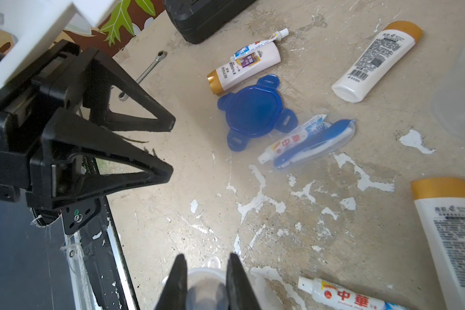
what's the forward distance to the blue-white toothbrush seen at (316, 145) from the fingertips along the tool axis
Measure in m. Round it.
0.18 m
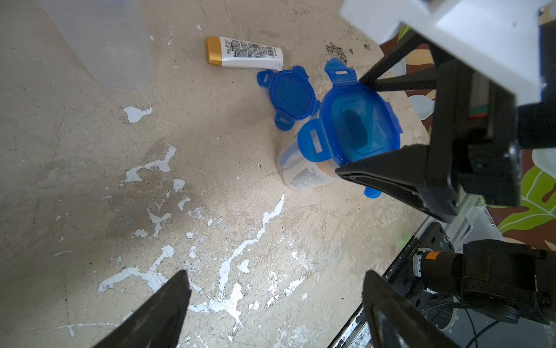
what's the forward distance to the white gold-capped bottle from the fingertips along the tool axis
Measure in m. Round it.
0.27 m
